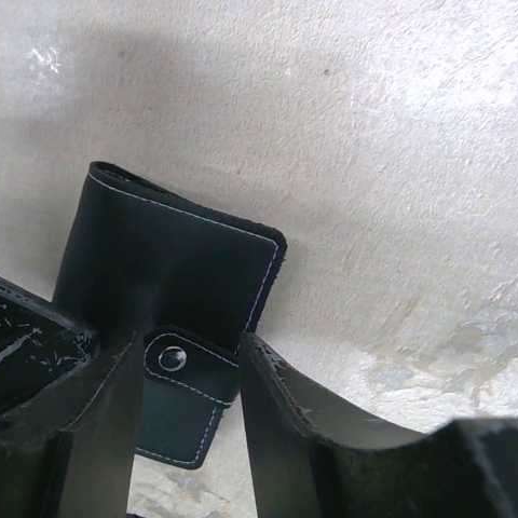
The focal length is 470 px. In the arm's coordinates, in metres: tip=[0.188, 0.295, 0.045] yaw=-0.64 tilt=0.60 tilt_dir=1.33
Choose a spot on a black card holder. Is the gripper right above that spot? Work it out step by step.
Black card holder: pixel (168, 269)
Where the gripper would land: (201, 329)
Error right in the image: about -0.011 m
Error up in the image: about 0.022 m
Image right, in the arm's axes = (cos(yaw), sin(yaw)) = (cos(-0.64), sin(-0.64)) = (0.802, -0.597)
Image up, in the arm's axes = (-sin(yaw), cos(yaw)) = (0.597, 0.802)
Move = error right * image right + error up * image up = -0.011 * (0.802, -0.597) + 0.022 * (0.597, 0.802) = (0.004, 0.024) m
New position = tip + move = (0.188, 0.295) + (0.004, 0.024) = (0.192, 0.319) m
Length of the move = sqrt(0.004^2 + 0.024^2) = 0.024 m
Lined up (within 0.02 m)? 0.024 >= 0.02, so no
